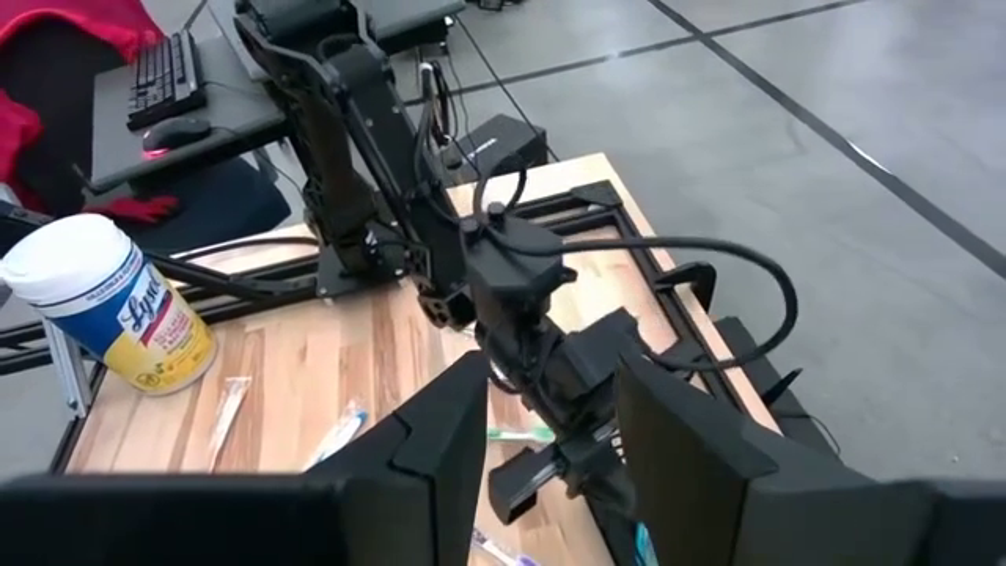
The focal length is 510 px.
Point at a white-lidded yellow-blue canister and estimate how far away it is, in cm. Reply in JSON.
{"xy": [79, 272], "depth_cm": 50.6}
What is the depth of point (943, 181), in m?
1.956
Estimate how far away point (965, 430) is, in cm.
132.0
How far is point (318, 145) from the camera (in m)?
0.535
